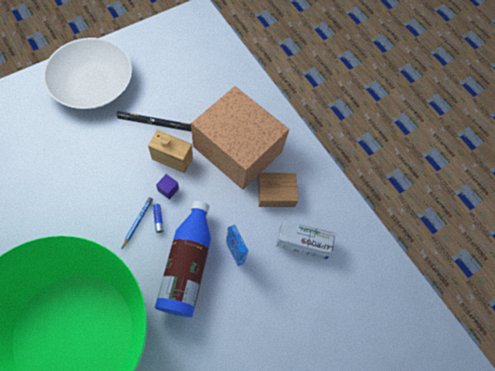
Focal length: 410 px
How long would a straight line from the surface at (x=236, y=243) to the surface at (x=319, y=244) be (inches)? 5.8
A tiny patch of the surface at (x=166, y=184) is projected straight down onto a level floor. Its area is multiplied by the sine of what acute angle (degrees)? 89
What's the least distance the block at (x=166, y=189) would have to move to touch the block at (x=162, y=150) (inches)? 1.0
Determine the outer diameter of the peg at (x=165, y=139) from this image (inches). 0.7
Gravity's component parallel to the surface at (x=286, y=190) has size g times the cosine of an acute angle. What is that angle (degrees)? 90
